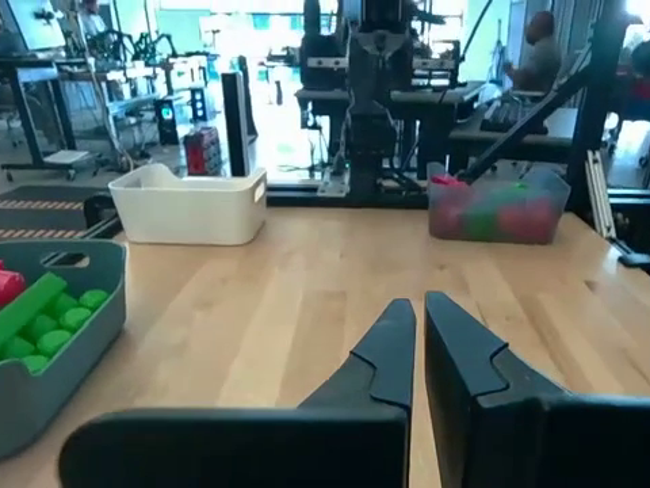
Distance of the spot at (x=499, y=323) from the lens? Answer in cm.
42.0 cm or so.

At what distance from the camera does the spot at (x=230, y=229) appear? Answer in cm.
Somewhere near 60.5 cm.

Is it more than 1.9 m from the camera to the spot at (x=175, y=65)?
yes

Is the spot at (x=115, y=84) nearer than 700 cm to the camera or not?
yes

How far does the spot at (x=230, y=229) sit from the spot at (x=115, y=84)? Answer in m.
Roughly 4.355 m.

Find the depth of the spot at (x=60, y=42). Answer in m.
About 3.868 m from the camera.

